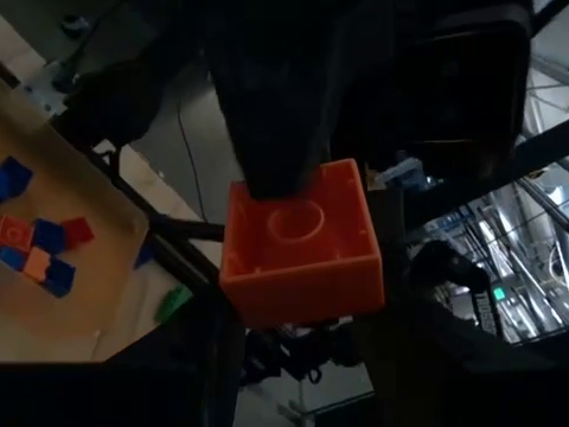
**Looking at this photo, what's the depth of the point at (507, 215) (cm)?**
395.9

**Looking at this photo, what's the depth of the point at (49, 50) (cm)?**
189.8

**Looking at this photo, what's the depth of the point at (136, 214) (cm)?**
50.3

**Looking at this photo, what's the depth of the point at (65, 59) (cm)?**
57.1

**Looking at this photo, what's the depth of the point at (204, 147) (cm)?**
305.9

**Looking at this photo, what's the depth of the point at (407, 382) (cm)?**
7.2

